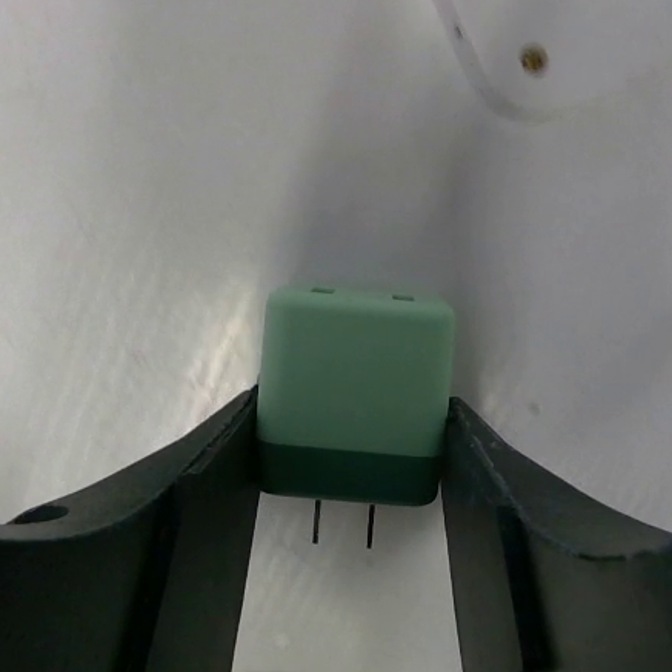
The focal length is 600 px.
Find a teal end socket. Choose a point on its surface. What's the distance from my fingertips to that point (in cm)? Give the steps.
Where the fingertips would meet: at (353, 409), depth ≈ 14.9 cm
Teal end socket: at (354, 363), depth ≈ 12.5 cm
Forward = object depth − fingertip depth = 12.5 − 14.9 = -2.4 cm
Right of the fingertips ≈ 0.1 cm
Down from the fingertips ≈ -1.2 cm
Straight-line distance = √(forward² + right² + down²) = √((-2.4)² + 0.1² + (-1.2)²) = 2.7 cm
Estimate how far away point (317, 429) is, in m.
0.126
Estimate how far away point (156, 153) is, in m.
0.141
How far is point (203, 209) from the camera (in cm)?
14.4
